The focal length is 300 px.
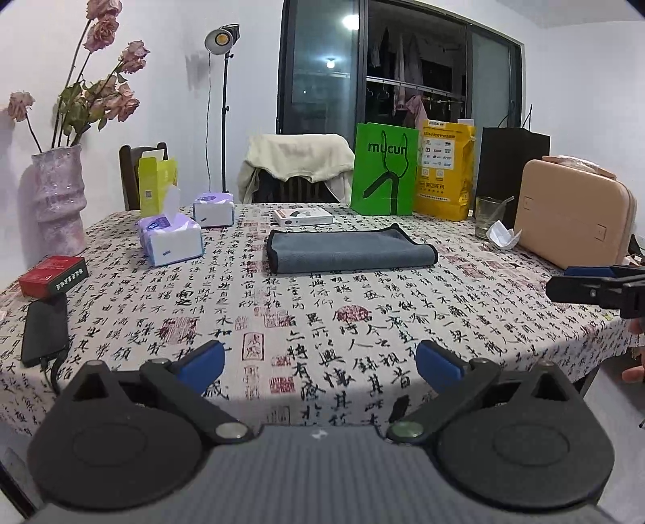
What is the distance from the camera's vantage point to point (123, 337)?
0.289 meters

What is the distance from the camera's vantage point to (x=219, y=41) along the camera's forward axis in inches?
54.19

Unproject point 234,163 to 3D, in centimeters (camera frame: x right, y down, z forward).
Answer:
(-58.3, -71.2, 188.7)

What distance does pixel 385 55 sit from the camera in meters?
2.863

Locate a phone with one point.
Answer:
(44, 331)

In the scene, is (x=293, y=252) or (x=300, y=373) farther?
(x=293, y=252)

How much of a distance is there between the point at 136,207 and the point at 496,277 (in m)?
1.127

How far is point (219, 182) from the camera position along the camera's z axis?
1860 mm

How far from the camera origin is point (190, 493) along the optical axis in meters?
0.038

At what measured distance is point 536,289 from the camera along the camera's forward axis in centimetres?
44.6

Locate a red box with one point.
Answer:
(53, 276)

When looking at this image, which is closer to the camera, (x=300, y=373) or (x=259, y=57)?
(x=300, y=373)

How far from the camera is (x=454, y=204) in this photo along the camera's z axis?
846 mm

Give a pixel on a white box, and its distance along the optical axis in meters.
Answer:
(302, 217), 0.715 meters

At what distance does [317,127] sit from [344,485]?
244.6 cm

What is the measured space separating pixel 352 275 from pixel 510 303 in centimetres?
26.1

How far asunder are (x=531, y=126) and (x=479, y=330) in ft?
10.026

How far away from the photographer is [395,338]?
12.77 inches

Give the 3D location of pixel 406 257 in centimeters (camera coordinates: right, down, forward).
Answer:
(14.6, -1.9, 50.3)

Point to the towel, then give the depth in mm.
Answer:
(349, 253), 484 mm

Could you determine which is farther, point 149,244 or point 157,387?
point 149,244

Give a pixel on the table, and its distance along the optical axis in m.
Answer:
[363,319], 0.360 m

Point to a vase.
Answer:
(61, 198)
